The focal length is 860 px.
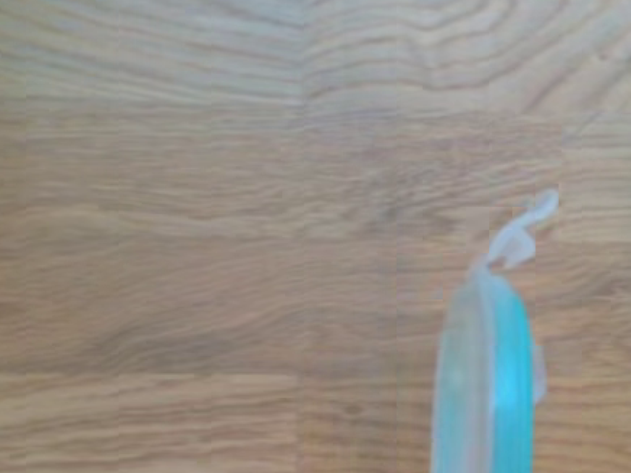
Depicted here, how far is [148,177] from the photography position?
1.053ft

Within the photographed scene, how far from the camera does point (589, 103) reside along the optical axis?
33.6 centimetres

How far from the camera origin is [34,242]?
1.034 ft

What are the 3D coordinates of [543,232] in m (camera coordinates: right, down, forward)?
(0.086, -0.002, 0.327)

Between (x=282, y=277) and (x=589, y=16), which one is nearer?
(x=282, y=277)

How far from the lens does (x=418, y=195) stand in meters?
0.33

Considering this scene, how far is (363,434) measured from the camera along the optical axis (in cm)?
31.3

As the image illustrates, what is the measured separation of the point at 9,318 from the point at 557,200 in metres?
0.21

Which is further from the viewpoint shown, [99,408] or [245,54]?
[245,54]

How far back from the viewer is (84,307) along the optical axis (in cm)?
31.3

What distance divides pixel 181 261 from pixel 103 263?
0.03m

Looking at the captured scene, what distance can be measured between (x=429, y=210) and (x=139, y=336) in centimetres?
11.6

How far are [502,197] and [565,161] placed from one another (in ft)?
0.09

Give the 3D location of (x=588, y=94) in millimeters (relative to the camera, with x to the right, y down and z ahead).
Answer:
(105, -55, 336)

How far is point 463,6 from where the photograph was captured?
13.32 inches

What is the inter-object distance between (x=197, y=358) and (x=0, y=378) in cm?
6.9

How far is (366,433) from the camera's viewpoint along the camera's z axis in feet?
1.03

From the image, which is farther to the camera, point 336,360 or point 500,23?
point 500,23

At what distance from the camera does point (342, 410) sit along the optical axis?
314mm

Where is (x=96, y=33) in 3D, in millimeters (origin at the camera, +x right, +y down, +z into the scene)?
(-82, -76, 328)

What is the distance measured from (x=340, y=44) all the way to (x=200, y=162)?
71mm
